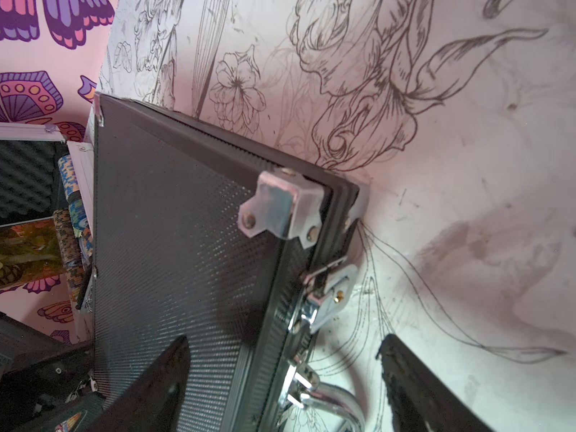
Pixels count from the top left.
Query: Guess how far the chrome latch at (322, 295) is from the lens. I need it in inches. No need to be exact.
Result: around 4 inches
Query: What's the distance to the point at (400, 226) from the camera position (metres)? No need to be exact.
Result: around 0.11 metres
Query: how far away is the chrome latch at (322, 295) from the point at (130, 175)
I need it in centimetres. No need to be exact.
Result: around 14 centimetres
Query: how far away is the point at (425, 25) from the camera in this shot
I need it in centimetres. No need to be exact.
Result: around 10 centimetres
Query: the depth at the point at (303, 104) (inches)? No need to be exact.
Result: around 5 inches
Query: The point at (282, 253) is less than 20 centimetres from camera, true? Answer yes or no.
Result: yes
